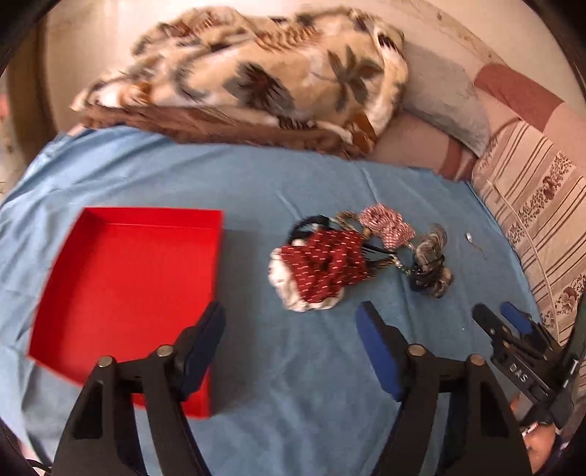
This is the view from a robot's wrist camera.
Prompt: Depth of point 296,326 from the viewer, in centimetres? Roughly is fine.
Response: Around 24 cm.

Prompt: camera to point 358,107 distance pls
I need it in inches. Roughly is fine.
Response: Around 16 in.

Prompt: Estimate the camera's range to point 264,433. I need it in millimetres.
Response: Around 155 mm.

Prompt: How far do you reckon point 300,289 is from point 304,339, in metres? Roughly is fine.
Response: Around 0.06 m.

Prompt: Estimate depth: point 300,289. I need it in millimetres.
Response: Around 220 mm.

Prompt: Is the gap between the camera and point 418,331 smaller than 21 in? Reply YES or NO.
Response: YES.

